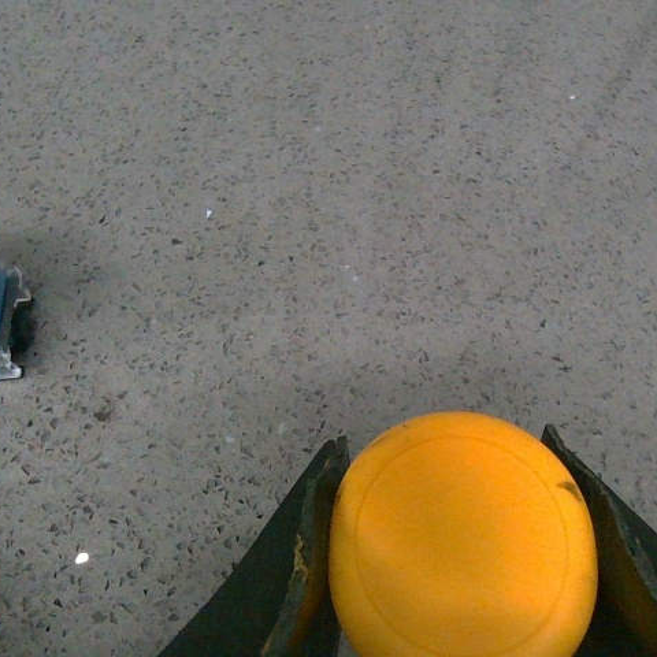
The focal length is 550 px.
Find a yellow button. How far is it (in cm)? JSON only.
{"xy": [461, 539], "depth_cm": 7.2}
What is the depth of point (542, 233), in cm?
21.7
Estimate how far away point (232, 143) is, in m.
0.22
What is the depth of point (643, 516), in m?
0.16
